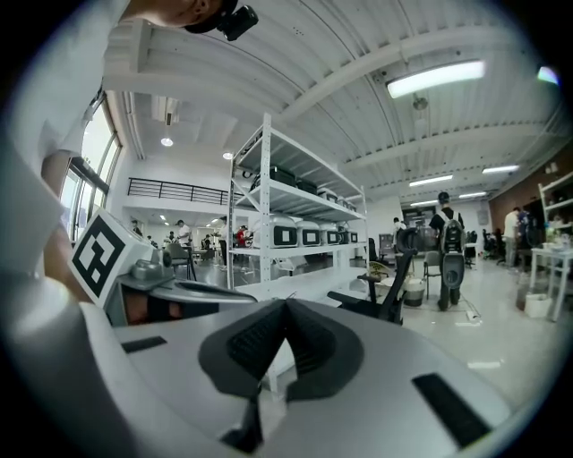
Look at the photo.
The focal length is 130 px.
[request] Please report the distance between the lens and the spot at pixel (356, 245). (Unit: m)
[reply] Depth: 1.66 m.
[request] What's the z-distance of the spot at pixel (314, 241) from the camera in m?
[reply] The camera is 1.27 m from the spot at pixel (314, 241).
[request] what is distance of the spot at pixel (312, 146) to the camera
(Unit: m)
[reply] 2.33 m, roughly.
